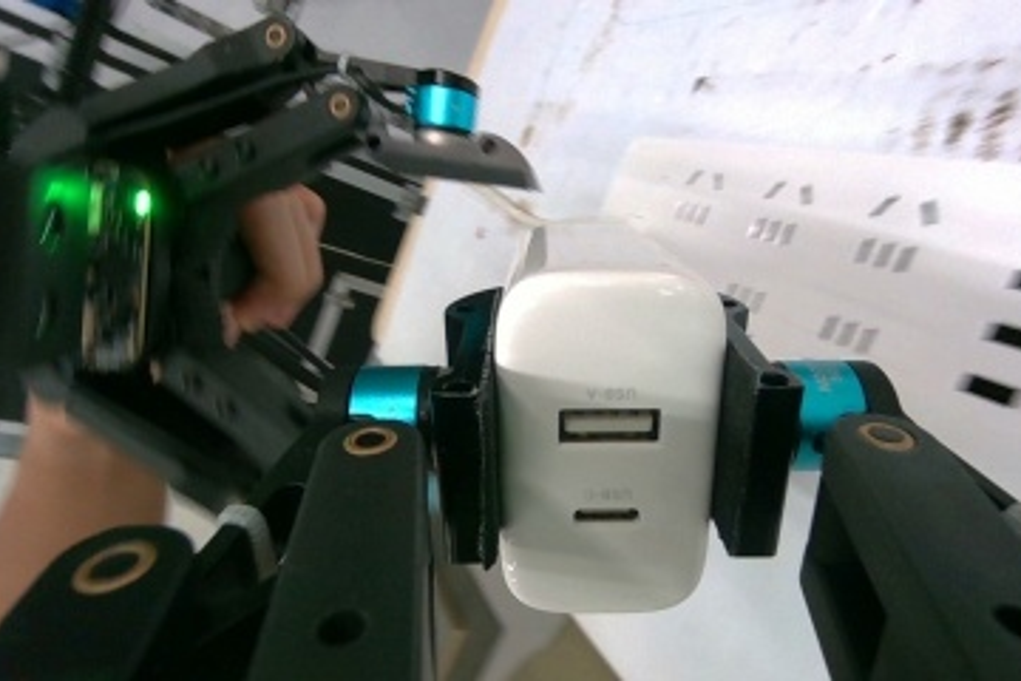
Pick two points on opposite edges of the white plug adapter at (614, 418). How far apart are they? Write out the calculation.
Real size ≈ 3.1 cm
Edges: (500, 418), (716, 418)
Apparent size = 716 - 500 = 216 px
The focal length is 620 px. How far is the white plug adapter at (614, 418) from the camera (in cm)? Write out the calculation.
Distance from the camera = focal length · real size / apparent size = 620 · 3.1 / 216 = 8.9 cm
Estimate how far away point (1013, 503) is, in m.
0.069
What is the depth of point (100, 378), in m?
0.151
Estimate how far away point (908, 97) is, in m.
0.215
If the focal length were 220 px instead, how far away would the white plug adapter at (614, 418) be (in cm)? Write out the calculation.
Distance from the camera = focal length · real size / apparent size = 220 · 3.1 / 216 = 3.2 cm
